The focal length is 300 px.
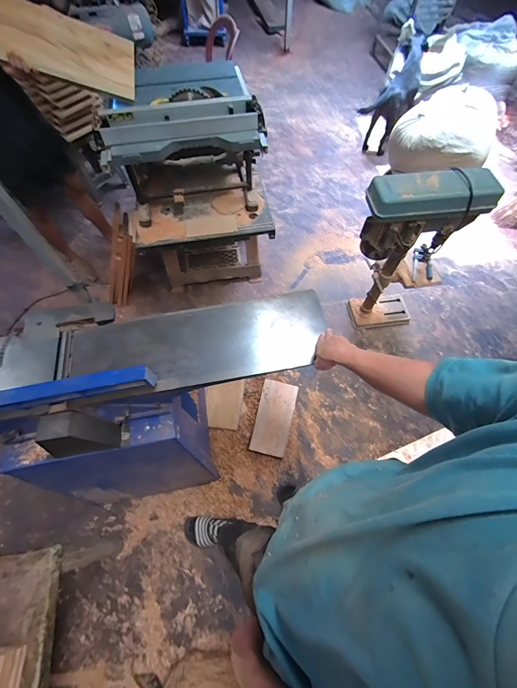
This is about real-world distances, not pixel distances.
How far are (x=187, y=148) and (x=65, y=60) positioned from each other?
58.6cm

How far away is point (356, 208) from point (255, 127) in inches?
57.47

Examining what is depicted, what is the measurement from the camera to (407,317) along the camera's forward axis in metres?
1.86

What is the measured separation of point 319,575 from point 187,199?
5.246 ft

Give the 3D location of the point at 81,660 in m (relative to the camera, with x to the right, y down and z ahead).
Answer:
(-0.686, 1.229, 1.166)

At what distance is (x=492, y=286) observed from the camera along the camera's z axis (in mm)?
2068

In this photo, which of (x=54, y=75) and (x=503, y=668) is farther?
(x=54, y=75)

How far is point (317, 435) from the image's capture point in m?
1.53

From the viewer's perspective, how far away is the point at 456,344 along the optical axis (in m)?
1.85

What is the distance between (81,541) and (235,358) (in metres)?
1.23

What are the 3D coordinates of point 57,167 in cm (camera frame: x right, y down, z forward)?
(-107.5, -94.5, 161.4)

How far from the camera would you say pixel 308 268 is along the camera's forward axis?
6.808ft

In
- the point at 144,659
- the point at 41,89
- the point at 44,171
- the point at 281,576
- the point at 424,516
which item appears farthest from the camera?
the point at 41,89

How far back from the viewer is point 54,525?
53.53 inches

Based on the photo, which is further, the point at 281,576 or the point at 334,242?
the point at 334,242

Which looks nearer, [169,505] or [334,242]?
[169,505]

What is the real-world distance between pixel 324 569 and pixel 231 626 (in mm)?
1240

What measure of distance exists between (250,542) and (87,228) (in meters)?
2.39

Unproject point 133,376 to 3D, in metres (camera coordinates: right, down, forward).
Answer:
(-0.282, 0.074, 0.680)

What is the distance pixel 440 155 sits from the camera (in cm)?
217.6

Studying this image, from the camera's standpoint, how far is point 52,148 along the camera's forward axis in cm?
151.6

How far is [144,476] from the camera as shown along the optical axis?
1054 mm

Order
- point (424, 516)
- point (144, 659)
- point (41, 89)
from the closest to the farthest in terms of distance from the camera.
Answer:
point (424, 516), point (144, 659), point (41, 89)
